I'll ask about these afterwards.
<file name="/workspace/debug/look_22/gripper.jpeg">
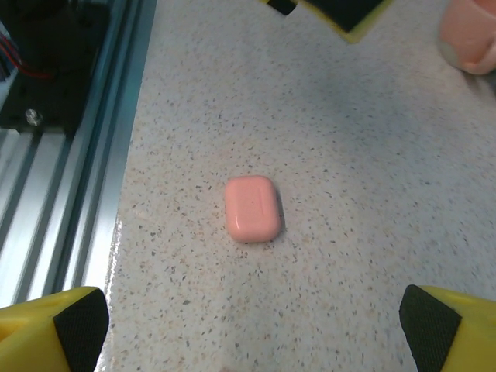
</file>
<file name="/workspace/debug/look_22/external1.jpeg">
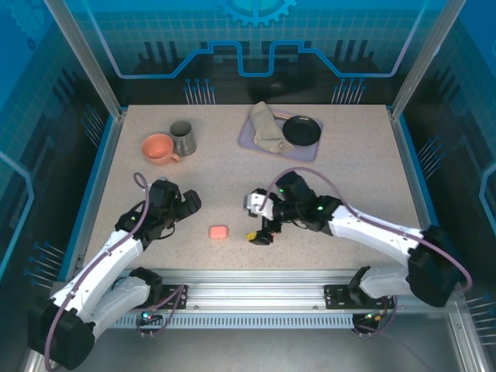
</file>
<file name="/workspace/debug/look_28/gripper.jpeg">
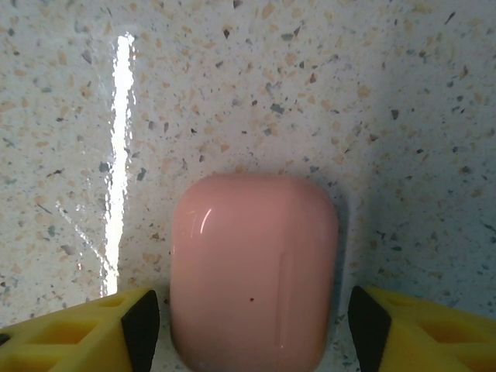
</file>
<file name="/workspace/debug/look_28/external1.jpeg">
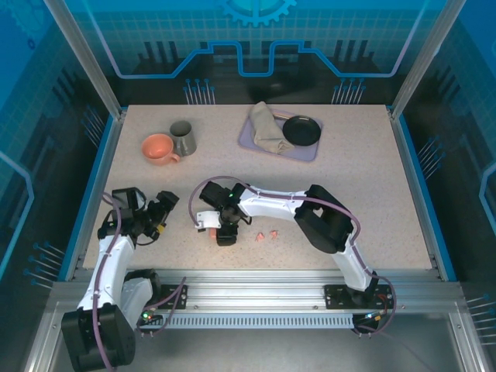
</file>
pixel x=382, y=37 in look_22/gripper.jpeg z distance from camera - 413 mm
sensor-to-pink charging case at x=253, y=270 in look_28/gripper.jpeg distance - 75 mm
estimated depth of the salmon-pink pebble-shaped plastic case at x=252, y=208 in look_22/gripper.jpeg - 250 mm
